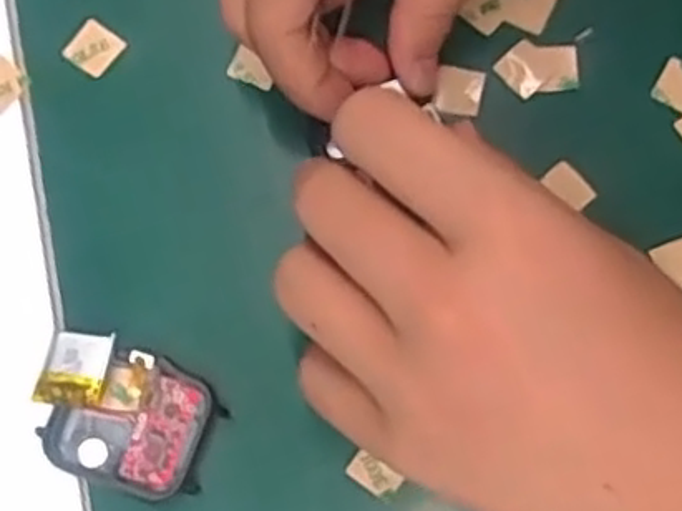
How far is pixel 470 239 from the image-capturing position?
23.0 centimetres

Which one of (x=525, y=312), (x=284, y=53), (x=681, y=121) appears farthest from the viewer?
(x=681, y=121)

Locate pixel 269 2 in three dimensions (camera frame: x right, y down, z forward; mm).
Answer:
(-19, -68, 269)

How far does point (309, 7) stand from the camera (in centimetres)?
27.0

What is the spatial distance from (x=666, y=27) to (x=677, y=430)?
5.77 inches

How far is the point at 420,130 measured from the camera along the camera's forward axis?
0.783 ft

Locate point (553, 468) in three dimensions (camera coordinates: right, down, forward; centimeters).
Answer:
(5.0, 5.0, 23.7)

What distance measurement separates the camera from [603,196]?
308mm

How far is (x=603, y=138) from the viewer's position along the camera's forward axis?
1.024ft

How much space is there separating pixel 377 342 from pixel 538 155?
10.3 cm

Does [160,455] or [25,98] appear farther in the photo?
[25,98]

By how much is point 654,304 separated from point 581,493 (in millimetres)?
48

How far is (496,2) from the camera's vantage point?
0.32 meters

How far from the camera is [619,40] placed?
319mm

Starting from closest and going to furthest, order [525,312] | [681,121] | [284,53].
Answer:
1. [525,312]
2. [284,53]
3. [681,121]

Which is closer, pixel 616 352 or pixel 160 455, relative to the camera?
pixel 616 352

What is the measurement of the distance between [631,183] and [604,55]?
0.04 m

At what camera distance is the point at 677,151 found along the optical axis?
31.0 centimetres

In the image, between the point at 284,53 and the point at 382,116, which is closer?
the point at 382,116

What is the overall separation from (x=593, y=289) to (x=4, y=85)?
200 mm

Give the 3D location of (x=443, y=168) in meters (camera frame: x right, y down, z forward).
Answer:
(0.024, -0.020, 0.235)

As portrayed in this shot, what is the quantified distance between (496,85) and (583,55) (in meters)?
0.03

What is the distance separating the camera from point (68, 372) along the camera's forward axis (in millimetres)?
287
